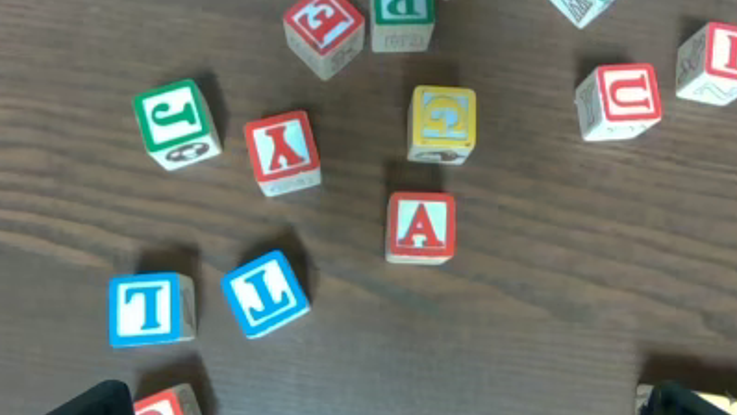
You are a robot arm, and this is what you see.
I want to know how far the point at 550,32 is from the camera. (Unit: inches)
13.1 in
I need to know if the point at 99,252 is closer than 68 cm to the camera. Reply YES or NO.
YES
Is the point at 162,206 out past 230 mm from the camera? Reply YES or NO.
YES
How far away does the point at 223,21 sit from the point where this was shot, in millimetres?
326 mm
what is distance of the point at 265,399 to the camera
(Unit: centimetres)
28.9 cm
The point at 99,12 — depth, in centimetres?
32.5 cm
